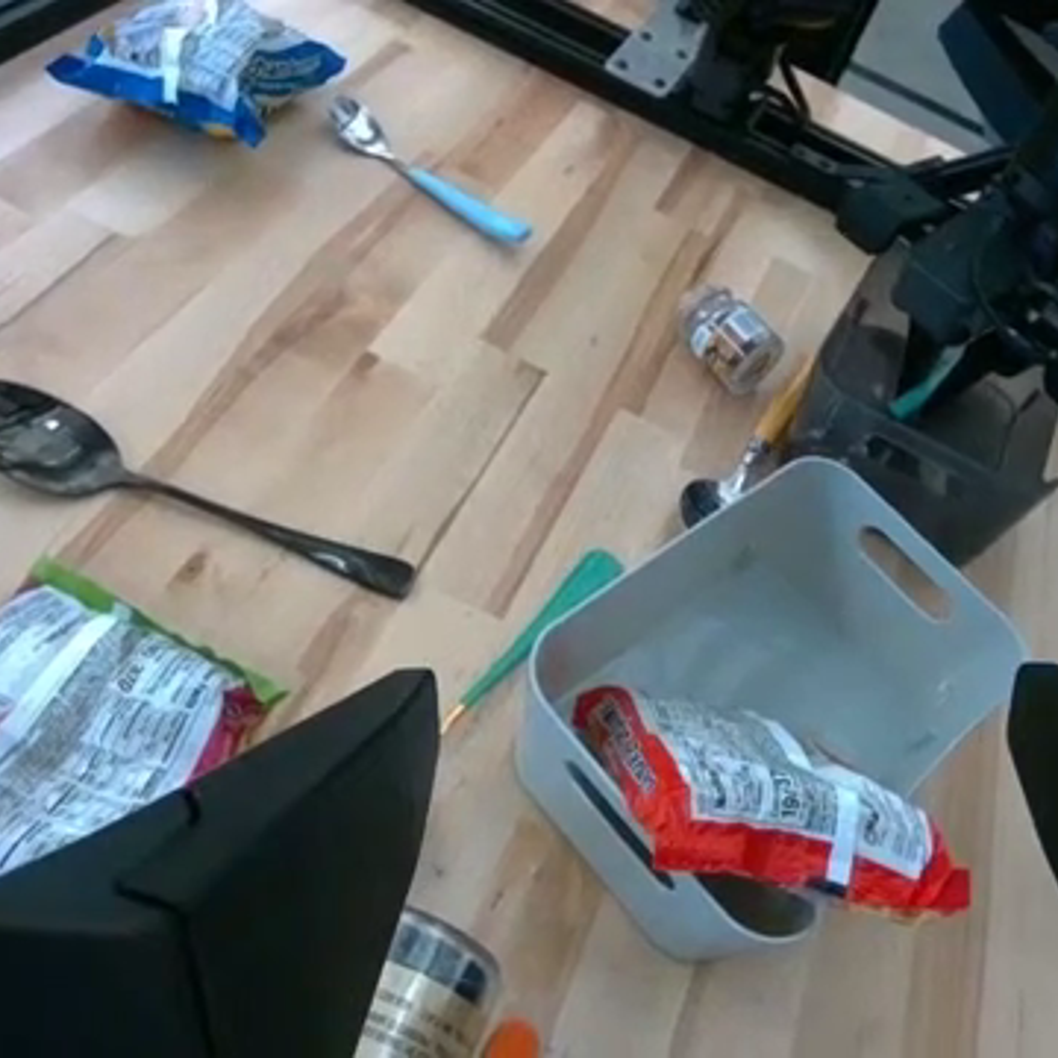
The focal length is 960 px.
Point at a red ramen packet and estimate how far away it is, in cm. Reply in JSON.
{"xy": [753, 809], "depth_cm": 30.2}
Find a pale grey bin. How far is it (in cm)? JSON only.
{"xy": [759, 621], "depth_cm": 47.1}
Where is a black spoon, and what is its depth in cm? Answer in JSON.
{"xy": [39, 442], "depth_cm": 39.0}
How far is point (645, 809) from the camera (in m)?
0.297
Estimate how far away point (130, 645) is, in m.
0.349
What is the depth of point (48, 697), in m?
0.324
